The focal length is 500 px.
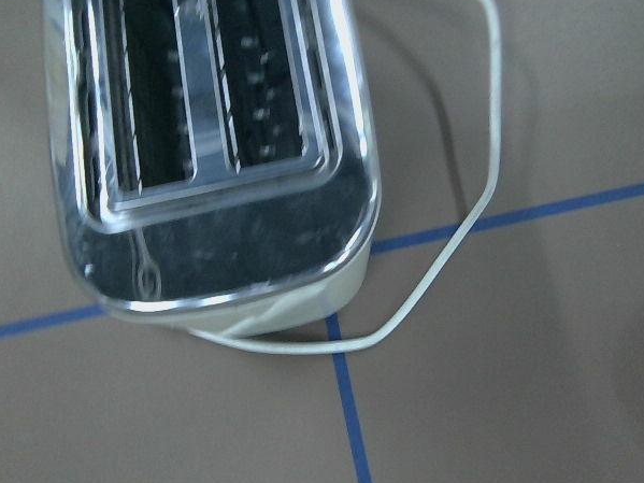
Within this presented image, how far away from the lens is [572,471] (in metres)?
0.36

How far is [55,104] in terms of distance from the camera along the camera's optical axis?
0.25 m

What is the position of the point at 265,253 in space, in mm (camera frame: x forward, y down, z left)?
(224, 5, 26)

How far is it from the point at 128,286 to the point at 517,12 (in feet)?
1.35

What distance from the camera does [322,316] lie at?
1.249 ft

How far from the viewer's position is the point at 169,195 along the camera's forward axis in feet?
0.77

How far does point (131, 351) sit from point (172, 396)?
50 millimetres

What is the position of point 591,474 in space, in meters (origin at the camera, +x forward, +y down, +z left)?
(0.359, 0.170, -0.196)

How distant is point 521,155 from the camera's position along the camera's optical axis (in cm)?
41.8

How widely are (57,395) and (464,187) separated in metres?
0.37

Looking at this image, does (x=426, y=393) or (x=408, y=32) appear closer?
(x=426, y=393)

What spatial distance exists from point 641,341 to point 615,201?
0.11 metres

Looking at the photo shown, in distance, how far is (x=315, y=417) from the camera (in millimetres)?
379

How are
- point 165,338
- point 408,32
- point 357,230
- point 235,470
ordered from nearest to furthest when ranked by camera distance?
point 357,230 < point 235,470 < point 165,338 < point 408,32

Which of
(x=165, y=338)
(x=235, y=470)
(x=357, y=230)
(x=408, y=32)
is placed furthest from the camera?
(x=408, y=32)

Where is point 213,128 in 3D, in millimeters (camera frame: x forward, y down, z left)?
(240, -54, 52)

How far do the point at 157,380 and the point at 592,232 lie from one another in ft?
1.20

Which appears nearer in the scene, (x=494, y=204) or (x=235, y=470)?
(x=235, y=470)

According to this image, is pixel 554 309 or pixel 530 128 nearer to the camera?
pixel 554 309

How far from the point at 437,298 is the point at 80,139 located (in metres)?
0.28

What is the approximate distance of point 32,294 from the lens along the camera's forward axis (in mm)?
416

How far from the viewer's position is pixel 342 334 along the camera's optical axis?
1.289 feet

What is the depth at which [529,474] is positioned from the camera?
36.1 centimetres
